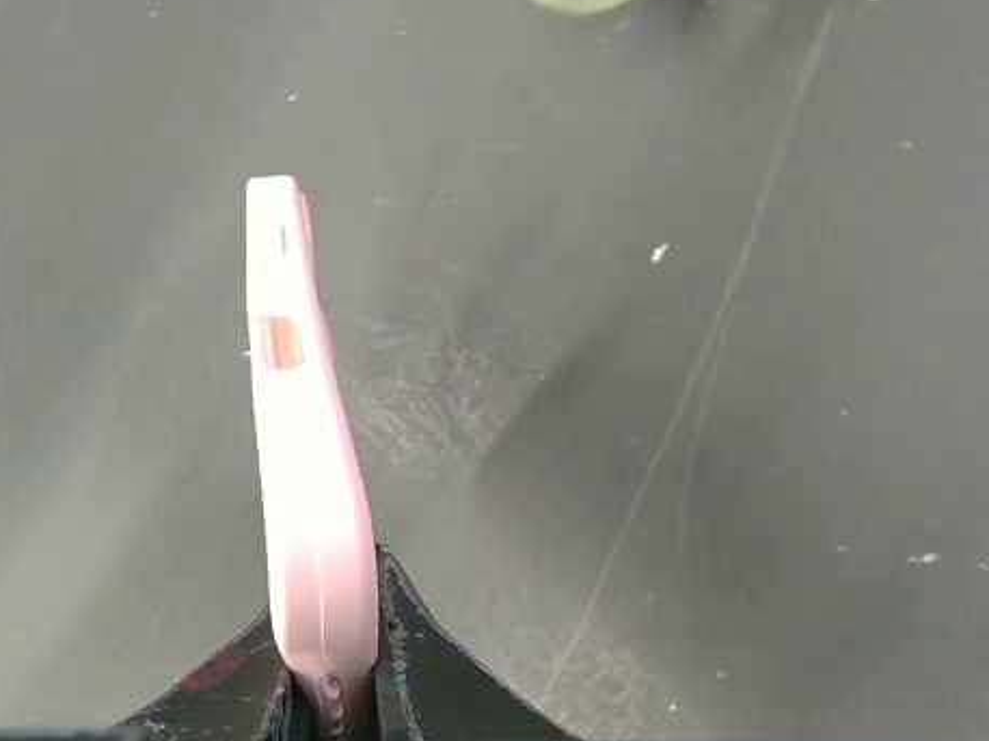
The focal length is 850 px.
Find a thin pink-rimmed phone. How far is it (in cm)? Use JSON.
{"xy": [320, 547], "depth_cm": 9.1}
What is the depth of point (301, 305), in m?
0.11
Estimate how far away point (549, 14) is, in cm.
28.9
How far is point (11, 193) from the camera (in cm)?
43.1
